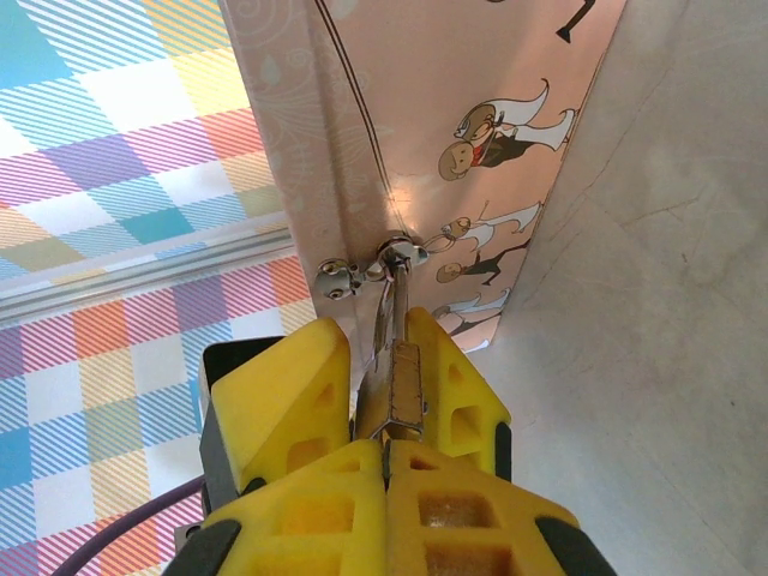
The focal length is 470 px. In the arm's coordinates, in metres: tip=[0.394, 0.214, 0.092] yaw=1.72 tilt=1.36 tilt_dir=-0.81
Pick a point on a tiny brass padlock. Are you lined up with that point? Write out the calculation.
Tiny brass padlock: at (405, 390)
Spot straight below the gripper: (735, 368)
Offset right in the image ≈ -0.016 m
Offset up in the image ≈ -0.005 m
Image right, in the arm's axes = (cos(yaw), sin(yaw)) = (cos(1.72), sin(1.72)) = (-0.149, 0.989)
Image up, in the arm's axes = (-sin(yaw), cos(yaw)) = (-0.989, -0.149)
Move = offset right * image right + offset up * image up = -0.016 * (-0.149, 0.989) + (-0.005) * (-0.989, -0.149) = (0.007, -0.015) m
New position = tip + move = (0.394, 0.214) + (0.007, -0.015) = (0.401, 0.199) m
Length of the move = sqrt(0.007^2 + (-0.015)^2) = 0.017 m
Lined up (within 0.02 m)? 0.017 < 0.02, so yes
